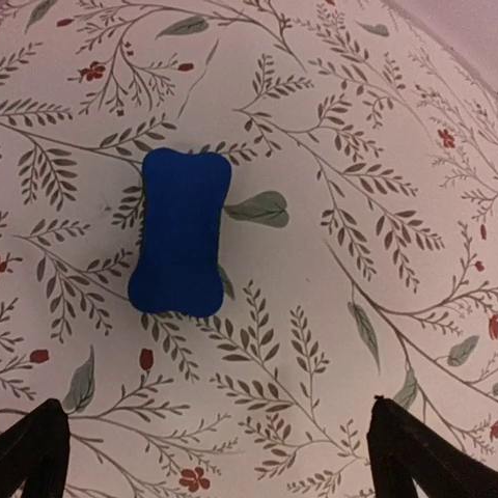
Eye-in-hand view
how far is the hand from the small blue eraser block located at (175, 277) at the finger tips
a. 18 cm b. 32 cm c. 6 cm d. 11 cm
c.
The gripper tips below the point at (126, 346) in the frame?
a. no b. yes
b.
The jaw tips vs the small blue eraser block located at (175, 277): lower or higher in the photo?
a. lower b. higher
a.
